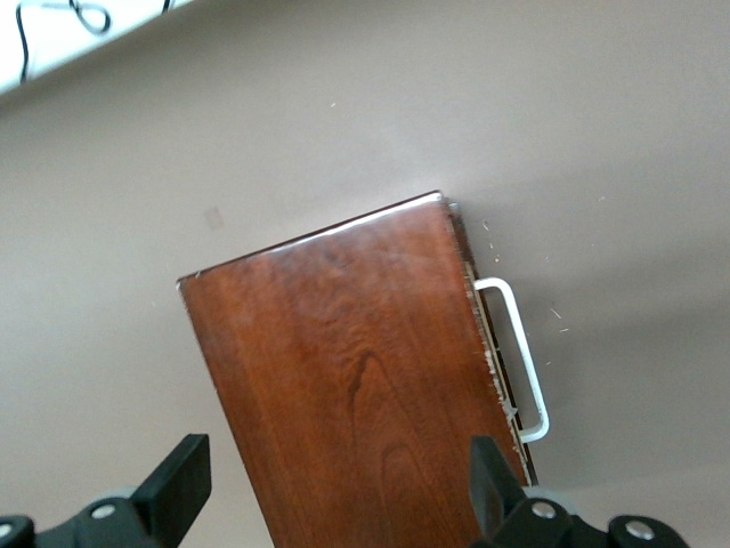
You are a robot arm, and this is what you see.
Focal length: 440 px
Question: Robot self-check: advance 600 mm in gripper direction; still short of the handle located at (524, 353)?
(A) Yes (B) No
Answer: B

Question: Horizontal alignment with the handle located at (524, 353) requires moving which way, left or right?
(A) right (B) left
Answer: A

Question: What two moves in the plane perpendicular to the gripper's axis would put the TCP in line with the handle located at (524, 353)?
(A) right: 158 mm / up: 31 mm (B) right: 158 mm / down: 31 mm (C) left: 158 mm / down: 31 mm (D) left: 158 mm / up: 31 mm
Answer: B

